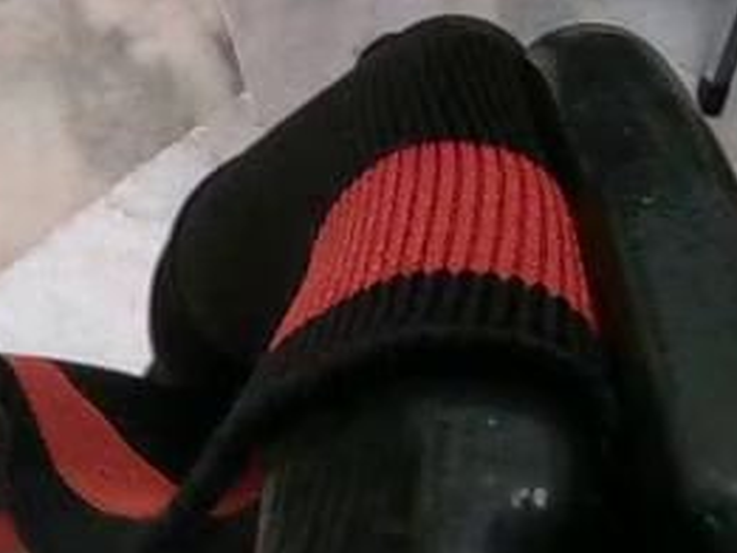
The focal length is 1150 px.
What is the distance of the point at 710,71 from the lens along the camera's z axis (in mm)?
1014

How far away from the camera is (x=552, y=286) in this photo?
0.216ft

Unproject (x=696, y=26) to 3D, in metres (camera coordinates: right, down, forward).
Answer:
(0.309, -0.237, 1.071)

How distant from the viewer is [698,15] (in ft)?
3.535

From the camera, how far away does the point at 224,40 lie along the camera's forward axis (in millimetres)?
955

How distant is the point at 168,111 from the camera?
916 millimetres

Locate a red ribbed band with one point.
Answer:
(430, 227)

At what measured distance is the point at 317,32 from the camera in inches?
38.49

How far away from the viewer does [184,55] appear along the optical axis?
0.940 meters

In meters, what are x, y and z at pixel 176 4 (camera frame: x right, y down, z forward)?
(-0.164, -0.234, 0.960)

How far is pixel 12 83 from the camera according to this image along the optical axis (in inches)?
35.38
